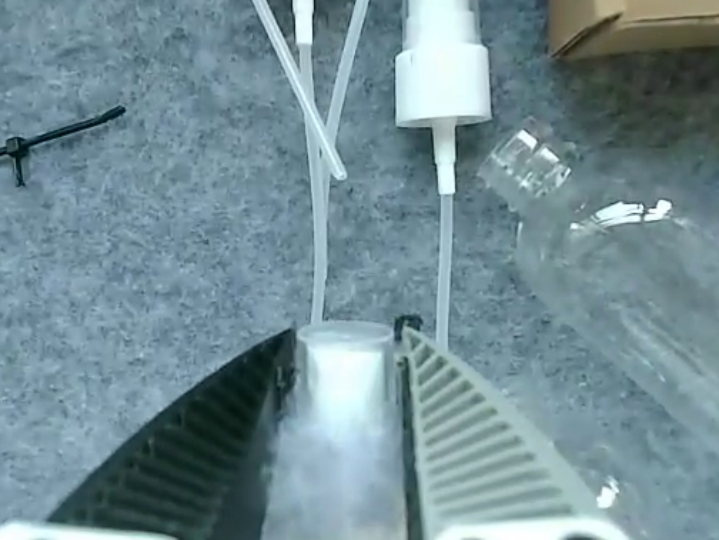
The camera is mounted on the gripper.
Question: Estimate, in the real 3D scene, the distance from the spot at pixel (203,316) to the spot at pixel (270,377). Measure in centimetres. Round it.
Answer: The direct distance between the spot at pixel (203,316) and the spot at pixel (270,377) works out to 7 centimetres.

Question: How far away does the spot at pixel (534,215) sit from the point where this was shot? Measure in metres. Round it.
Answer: In this image, the depth of the spot at pixel (534,215) is roughly 0.17 metres.

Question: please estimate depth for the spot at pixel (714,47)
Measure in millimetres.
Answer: From the viewpoint of this photo, the spot at pixel (714,47) is 160 millimetres away.

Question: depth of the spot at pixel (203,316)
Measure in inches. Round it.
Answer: The camera is separated from the spot at pixel (203,316) by 7 inches.

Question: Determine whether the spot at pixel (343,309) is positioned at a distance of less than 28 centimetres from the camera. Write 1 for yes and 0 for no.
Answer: 1

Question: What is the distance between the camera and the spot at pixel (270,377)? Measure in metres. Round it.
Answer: The spot at pixel (270,377) lies at roughly 0.12 metres from the camera.

